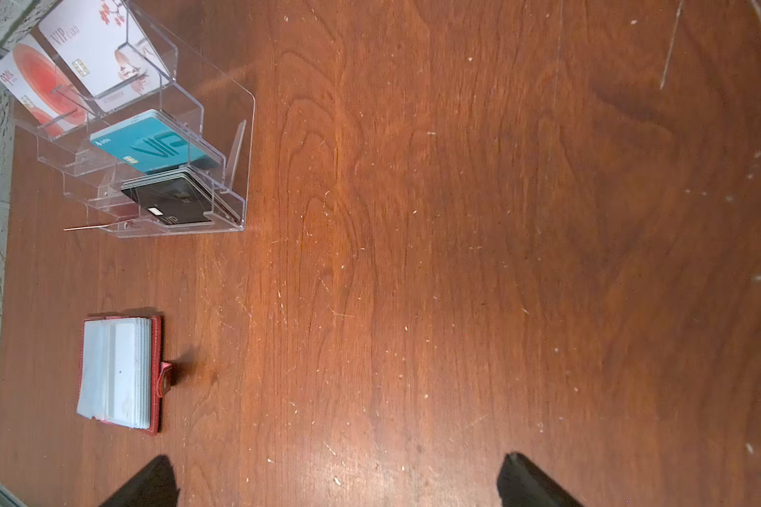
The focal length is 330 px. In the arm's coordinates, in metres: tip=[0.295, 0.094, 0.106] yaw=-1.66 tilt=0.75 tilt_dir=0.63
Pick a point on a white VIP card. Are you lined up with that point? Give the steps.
White VIP card: at (29, 71)
Spot straight below the gripper: (431, 393)
Gap right in the image ~ -0.274 m
Gap up in the image ~ 0.215 m
Image right, in the arm's axes = (cos(yaw), sin(yaw)) = (cos(-1.66), sin(-1.66)) = (-0.089, -0.996)
Image up, in the arm's axes = (-sin(yaw), cos(yaw)) = (0.996, -0.089)
Move = gap right * image right + gap up * image up = -0.274 * (-0.089, -0.996) + 0.215 * (0.996, -0.089) = (0.239, 0.254) m
Target = tip + move = (0.295, 0.094) + (0.239, 0.254) = (0.534, 0.348) m
Distance to move = sqrt(0.239**2 + 0.254**2) = 0.349 m
Lined up (within 0.02 m)? 0.349 >= 0.02, so no
